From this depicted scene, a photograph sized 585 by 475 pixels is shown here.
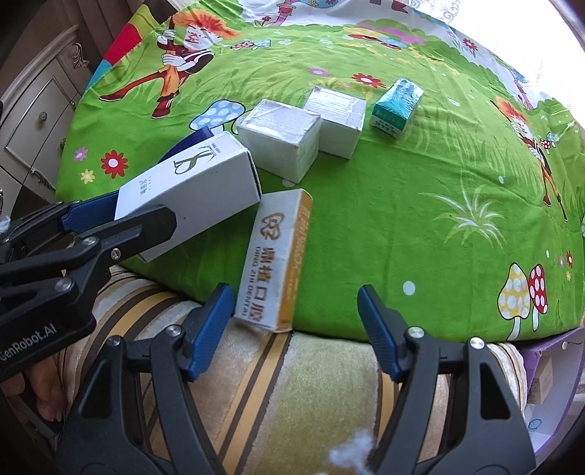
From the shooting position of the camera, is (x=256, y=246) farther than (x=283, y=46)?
No

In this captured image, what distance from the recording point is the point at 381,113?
0.540 ft

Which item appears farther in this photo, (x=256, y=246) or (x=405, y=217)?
(x=405, y=217)

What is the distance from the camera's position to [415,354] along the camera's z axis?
0.203ft

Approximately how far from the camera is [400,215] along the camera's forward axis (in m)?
0.151

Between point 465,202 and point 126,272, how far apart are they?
283 millimetres

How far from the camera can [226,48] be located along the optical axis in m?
0.251

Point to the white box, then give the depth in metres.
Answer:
(190, 186), 0.103 metres

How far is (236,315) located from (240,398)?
4.8cm

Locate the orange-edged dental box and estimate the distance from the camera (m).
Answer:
[278,259], 0.117 m

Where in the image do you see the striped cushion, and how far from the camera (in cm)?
(293, 387), 8.2 cm

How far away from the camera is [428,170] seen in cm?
16.6

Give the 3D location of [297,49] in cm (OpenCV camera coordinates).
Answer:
(0.1, -24.5, 24.1)

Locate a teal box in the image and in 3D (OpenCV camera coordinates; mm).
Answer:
(397, 108), at (85, -101, 158)

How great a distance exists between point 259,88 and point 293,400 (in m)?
0.256

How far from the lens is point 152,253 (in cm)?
10.8

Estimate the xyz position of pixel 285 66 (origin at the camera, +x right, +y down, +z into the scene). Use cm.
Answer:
(-1.3, -19.2, 22.0)

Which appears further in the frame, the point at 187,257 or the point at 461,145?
the point at 461,145

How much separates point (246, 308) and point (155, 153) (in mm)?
164

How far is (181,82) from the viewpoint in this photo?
218 millimetres

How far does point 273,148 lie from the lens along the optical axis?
129mm
